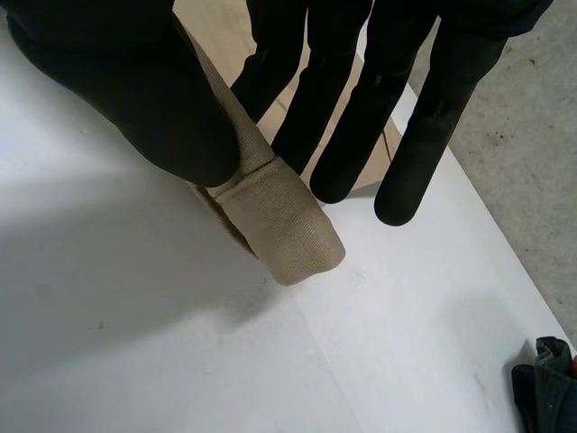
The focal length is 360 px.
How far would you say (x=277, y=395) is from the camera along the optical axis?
167 millimetres

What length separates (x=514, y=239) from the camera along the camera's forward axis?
61.5 centimetres

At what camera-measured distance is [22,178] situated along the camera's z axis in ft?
0.457

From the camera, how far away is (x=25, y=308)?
12.1 centimetres

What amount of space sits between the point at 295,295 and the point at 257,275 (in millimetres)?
28

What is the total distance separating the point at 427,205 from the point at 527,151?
0.973ft

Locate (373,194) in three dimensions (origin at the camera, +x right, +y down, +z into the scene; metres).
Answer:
(0.085, -0.018, 0.342)

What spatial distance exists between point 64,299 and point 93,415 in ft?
0.136

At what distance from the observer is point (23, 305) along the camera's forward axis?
0.121 m

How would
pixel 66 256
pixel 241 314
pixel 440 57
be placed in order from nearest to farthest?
pixel 440 57 < pixel 66 256 < pixel 241 314

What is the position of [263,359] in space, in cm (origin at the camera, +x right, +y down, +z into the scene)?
(-1.0, 7.1, 17.2)

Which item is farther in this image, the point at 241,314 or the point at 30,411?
the point at 241,314

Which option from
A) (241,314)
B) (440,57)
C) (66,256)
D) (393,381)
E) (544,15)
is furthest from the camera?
(544,15)

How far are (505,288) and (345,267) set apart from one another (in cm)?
34.7

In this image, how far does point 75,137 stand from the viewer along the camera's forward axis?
0.162m

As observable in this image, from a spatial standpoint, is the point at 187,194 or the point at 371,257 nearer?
the point at 187,194

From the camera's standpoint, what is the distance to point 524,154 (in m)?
0.586

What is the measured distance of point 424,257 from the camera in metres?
0.347

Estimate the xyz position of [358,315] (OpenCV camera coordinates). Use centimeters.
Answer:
(4.9, 6.8, 23.6)

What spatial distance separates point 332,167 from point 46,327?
0.116m

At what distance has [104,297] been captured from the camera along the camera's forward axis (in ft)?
0.453

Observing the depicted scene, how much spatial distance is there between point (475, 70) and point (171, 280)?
0.462ft

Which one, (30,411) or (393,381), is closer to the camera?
(30,411)
